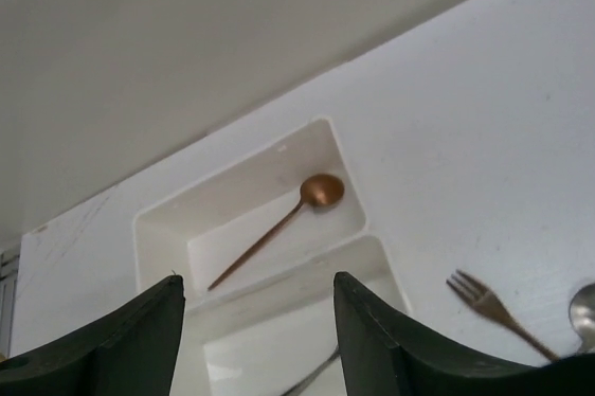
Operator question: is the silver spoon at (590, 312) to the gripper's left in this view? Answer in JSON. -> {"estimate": false}
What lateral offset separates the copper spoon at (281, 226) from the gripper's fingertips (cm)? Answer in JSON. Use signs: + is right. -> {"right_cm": 1.6}
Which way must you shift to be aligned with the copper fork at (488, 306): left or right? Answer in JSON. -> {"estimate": "right"}
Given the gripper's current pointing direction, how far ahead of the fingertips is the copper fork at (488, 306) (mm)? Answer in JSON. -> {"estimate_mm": 106}
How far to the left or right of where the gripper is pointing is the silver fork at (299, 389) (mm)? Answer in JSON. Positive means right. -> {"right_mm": 32}
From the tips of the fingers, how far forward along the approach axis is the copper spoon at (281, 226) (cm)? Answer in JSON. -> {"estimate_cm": 24.7}
